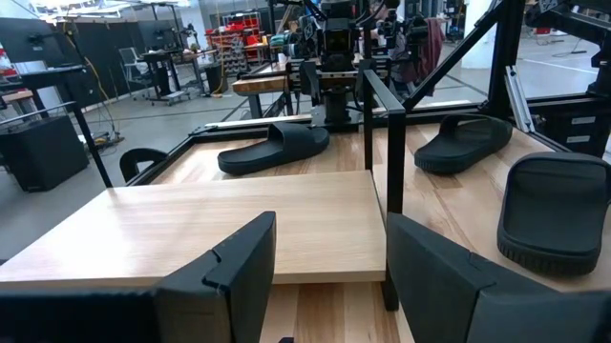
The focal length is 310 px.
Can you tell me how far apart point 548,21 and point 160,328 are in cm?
114.2

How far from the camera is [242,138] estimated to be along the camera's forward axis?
31.30 inches

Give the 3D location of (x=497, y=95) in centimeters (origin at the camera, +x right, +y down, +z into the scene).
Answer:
(43.2, -17.8, 69.7)

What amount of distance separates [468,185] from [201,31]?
17.570 ft

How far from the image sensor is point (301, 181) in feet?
1.442

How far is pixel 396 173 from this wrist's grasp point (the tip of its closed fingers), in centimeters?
15.3

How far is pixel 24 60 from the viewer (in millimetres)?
3389

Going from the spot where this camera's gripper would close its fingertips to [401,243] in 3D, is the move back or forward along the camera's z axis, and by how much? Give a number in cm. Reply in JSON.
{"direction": "back", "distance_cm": 2.0}

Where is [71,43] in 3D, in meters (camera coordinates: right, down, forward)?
(-3.018, -1.673, 3.906)

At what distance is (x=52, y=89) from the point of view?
3.654 m

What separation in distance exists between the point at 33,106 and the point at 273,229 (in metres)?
4.440

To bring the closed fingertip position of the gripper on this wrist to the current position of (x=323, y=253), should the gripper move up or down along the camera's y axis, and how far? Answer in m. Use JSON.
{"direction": "down", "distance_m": 0.057}

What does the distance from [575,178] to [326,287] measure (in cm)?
30.4

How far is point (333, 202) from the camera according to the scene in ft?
1.244

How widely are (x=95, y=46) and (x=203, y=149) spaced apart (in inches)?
192.04

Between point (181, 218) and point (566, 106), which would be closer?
point (181, 218)

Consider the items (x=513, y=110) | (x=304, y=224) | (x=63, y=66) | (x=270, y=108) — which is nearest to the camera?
(x=304, y=224)

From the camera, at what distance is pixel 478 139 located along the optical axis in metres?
0.532

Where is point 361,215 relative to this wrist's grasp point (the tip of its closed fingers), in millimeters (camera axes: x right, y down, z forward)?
(50, 28, 236)

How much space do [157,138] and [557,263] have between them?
13.430ft

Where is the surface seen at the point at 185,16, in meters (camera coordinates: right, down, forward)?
(-1.899, -2.459, 4.783)

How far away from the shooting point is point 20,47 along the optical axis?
3.364 metres

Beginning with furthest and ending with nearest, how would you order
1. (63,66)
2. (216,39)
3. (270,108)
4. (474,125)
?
(216,39)
(63,66)
(270,108)
(474,125)

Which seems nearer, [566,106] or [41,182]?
[566,106]

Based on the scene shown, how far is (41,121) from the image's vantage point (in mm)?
3001

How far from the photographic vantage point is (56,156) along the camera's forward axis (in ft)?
9.887
